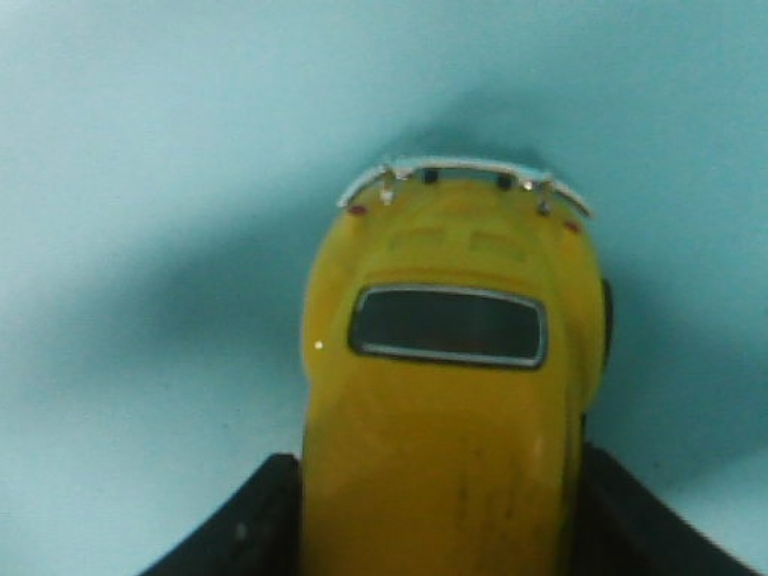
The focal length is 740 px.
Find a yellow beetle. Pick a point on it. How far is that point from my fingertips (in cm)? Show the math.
Where the fingertips would meet: pixel (432, 544), depth ≈ 11.6 cm
Yellow beetle: pixel (458, 310), depth ≈ 9.9 cm
Forward = object depth - fingertip depth = 9.9 - 11.6 = -1.7 cm
Right of the fingertips ≈ 0.4 cm
Down from the fingertips ≈ -3.6 cm
Straight-line distance = √(forward² + right² + down²) = √((-1.7)² + 0.4² + (-3.6)²) = 4.0 cm
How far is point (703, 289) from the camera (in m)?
0.13
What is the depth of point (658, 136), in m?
0.12
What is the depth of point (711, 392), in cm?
13.2
